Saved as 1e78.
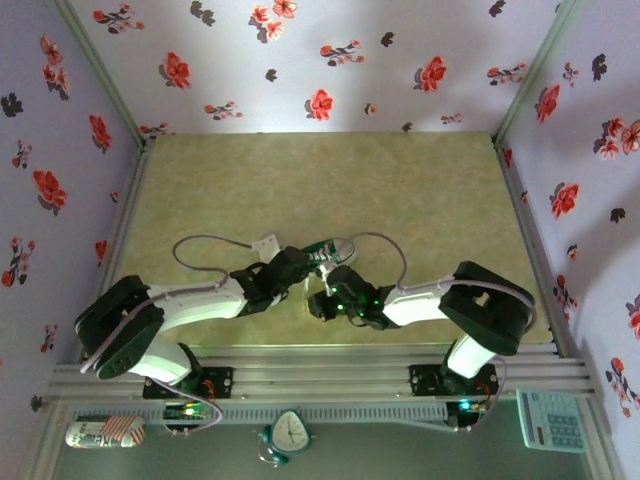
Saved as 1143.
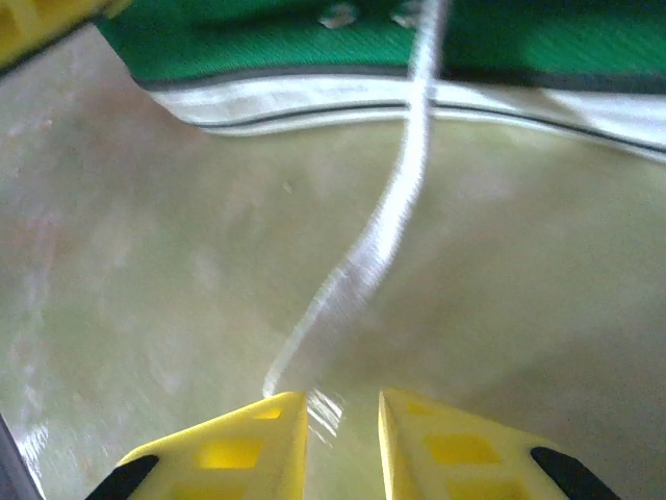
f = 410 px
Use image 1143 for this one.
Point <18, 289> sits 0.189 meters from the camera.
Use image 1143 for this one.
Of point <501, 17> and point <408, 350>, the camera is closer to point <501, 17>.
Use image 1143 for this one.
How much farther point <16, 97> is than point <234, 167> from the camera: 0.094 meters.
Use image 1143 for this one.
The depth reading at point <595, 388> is 0.080 meters.
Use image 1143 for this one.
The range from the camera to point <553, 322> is 0.086 meters.
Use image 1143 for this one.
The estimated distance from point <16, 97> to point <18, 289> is 0.120 meters.
